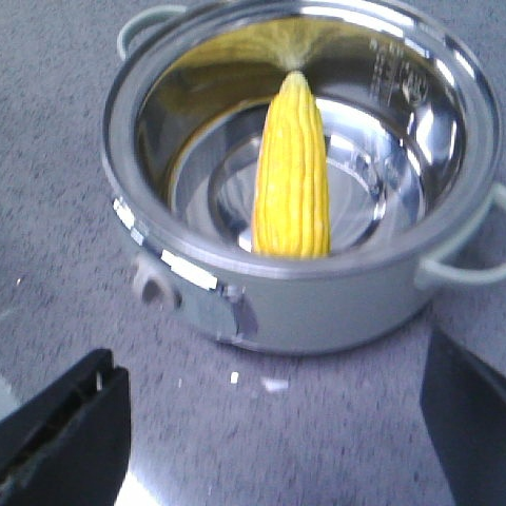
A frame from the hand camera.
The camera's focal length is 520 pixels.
From the tips of the fingers, how far is it to the corn at [294, 170]? Reply in plain English.

Roughly 9.3 inches.

In the direction the fingers point, how far is the pot at [308, 286] ahead of the jaws? Reply in plain English.

Approx. 5.6 inches.

Please say whether the pot at [308, 286] lies to the right of the robot's hand. Reply YES or NO.

YES

